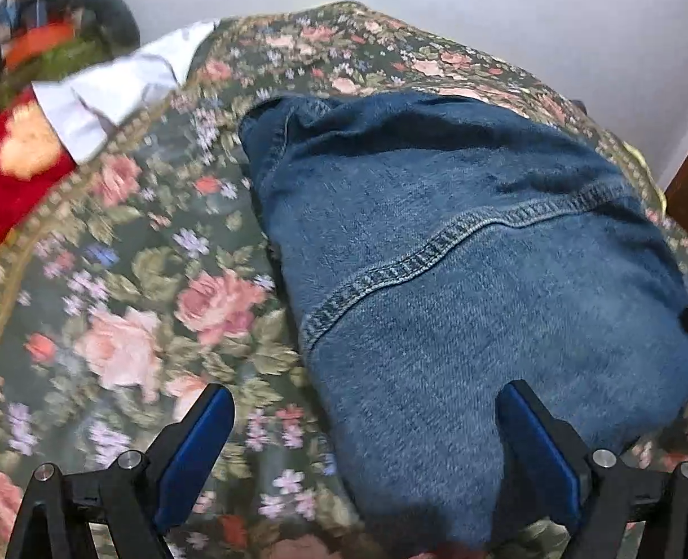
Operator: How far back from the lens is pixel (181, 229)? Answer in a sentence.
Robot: Pixel (181, 229) sits 0.254 metres from the camera.
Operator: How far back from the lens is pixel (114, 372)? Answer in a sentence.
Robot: Pixel (114, 372) sits 0.169 metres from the camera.
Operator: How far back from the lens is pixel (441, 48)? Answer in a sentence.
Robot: Pixel (441, 48) sits 0.554 metres from the camera.
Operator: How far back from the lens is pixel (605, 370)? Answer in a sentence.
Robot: Pixel (605, 370) sits 0.103 metres from the camera.
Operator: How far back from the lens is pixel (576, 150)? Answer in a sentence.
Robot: Pixel (576, 150) sits 0.158 metres from the camera.
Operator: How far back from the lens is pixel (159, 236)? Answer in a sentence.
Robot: Pixel (159, 236) sits 0.241 metres from the camera.
